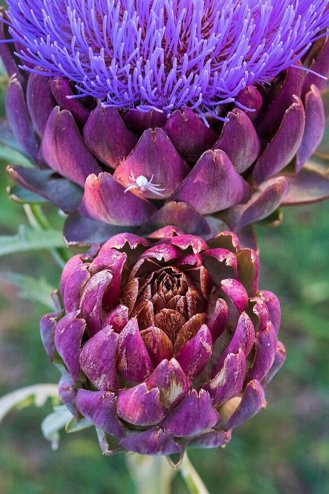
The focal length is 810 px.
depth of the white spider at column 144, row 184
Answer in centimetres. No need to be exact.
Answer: 32 centimetres
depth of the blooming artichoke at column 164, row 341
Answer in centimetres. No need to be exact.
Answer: 29 centimetres
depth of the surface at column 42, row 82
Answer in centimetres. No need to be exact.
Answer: 32 centimetres
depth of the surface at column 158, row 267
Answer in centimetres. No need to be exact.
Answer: 31 centimetres
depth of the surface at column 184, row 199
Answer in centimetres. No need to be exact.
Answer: 32 centimetres
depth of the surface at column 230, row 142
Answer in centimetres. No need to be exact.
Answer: 32 centimetres
